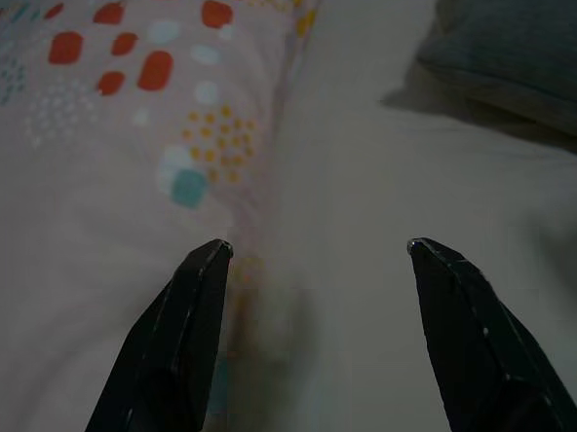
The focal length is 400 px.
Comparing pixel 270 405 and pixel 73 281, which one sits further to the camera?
pixel 270 405

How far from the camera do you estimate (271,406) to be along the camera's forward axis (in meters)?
0.29

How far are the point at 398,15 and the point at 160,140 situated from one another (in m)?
0.34

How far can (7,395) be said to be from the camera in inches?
8.09

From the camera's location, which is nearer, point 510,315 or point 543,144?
point 510,315

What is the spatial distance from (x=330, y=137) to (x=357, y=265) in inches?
5.07

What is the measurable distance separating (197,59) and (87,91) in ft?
0.27

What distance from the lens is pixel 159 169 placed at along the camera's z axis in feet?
0.86

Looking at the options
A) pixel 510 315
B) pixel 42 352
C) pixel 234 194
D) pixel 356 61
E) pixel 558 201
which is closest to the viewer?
pixel 510 315

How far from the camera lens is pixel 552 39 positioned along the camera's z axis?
277 millimetres

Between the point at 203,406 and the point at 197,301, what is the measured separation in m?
0.02

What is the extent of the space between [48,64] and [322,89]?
0.797ft

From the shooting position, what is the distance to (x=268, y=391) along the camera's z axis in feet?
0.98

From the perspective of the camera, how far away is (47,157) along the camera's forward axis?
0.883 ft

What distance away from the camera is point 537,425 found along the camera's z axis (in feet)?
0.21

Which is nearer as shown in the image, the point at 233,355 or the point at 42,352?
the point at 42,352

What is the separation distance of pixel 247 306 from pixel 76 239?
0.458 feet

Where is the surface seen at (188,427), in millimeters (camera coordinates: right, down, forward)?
(-20, 42, 79)

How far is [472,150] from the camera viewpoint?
1.199ft

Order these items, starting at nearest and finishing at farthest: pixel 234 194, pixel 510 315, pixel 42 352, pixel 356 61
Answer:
1. pixel 510 315
2. pixel 42 352
3. pixel 234 194
4. pixel 356 61

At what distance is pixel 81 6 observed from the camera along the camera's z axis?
0.33 m

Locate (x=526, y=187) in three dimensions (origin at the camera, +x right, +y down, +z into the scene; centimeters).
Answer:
(20.9, -2.5, 34.5)

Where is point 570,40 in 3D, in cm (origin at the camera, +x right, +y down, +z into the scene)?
(19.7, -12.3, 27.4)
